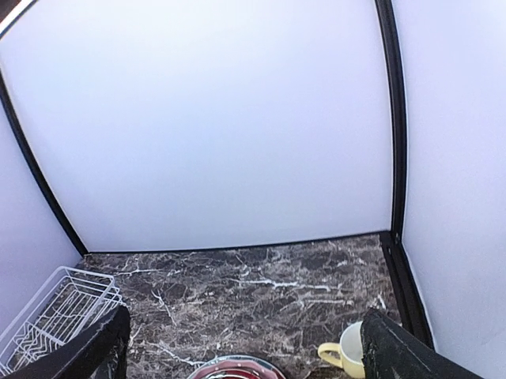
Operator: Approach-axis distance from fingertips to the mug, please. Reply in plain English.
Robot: 161 millimeters along the approach axis.
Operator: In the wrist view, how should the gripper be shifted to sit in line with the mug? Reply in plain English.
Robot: The move is 168 millimeters to the right and 304 millimeters down.
